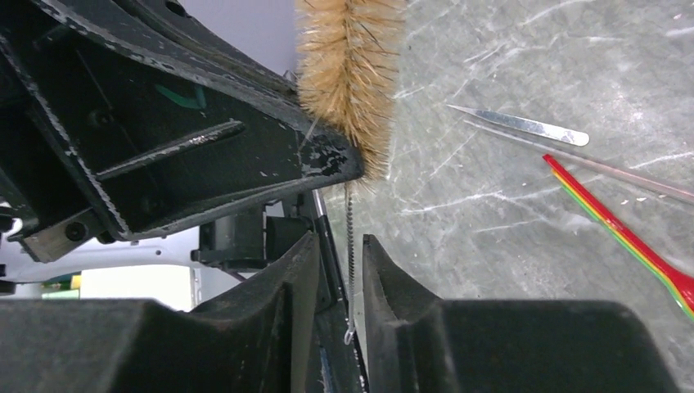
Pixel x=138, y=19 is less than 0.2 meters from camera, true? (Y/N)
Y
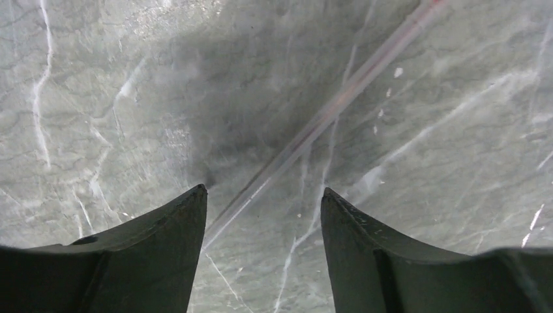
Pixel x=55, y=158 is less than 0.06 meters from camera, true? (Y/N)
N
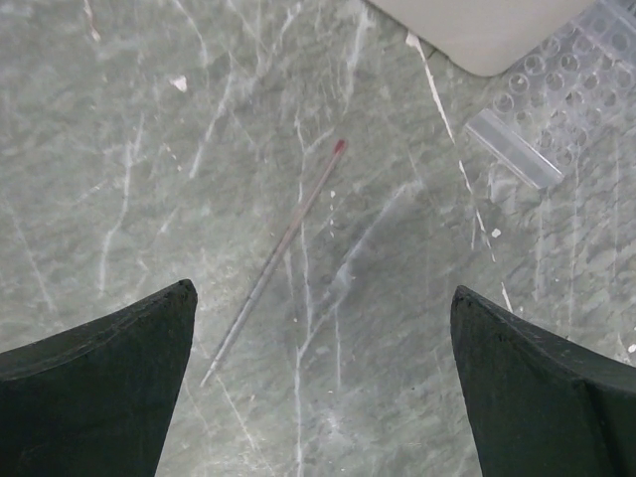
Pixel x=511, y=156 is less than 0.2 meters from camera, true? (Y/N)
N
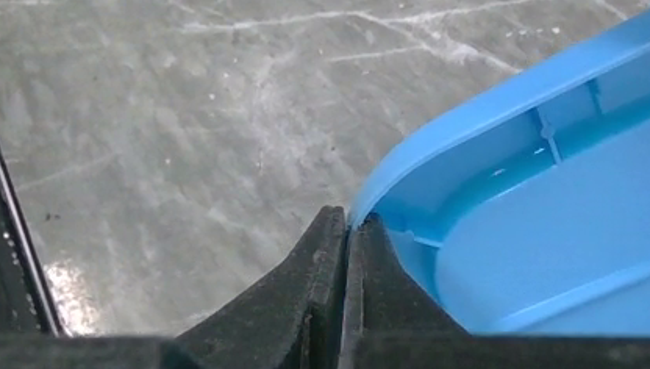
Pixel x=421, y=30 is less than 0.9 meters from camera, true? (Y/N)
Y
